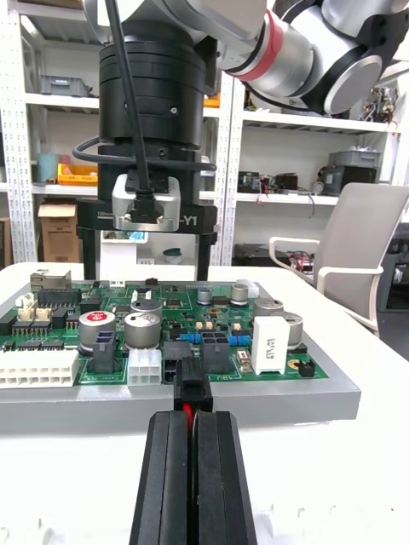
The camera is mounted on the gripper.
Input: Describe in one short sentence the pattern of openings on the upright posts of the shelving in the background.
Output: The white posts have rows of small holes running up them.
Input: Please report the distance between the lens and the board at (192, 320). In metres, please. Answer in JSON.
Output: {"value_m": 0.22}
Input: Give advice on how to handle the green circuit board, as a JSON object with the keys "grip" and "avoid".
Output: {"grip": "hold the grey base it sits on by its edges", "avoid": "pressing on or pulling the components and connectors"}
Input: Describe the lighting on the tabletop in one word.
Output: Bright
